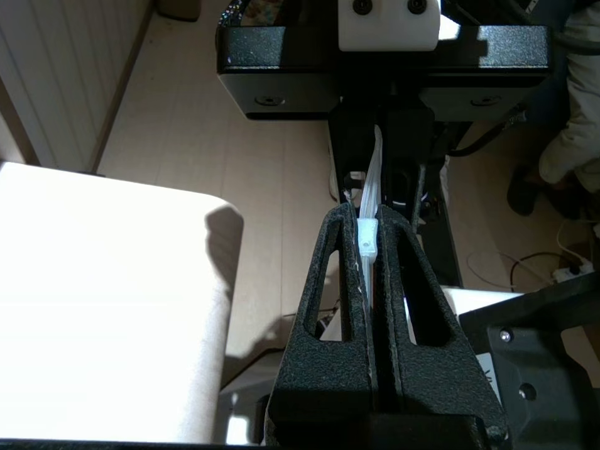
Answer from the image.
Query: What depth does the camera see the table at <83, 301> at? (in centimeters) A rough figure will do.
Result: Roughly 32 centimeters from the viewpoint.
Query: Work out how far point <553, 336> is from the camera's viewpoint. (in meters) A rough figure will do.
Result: 0.21 meters.
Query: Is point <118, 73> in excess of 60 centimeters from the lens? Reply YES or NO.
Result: YES
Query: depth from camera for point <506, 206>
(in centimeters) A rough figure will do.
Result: 156 centimeters, roughly.
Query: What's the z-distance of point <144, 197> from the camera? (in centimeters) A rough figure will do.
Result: The camera is 39 centimeters from point <144, 197>.
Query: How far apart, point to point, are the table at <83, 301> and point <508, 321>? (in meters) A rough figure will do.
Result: It comes to 0.30 meters.
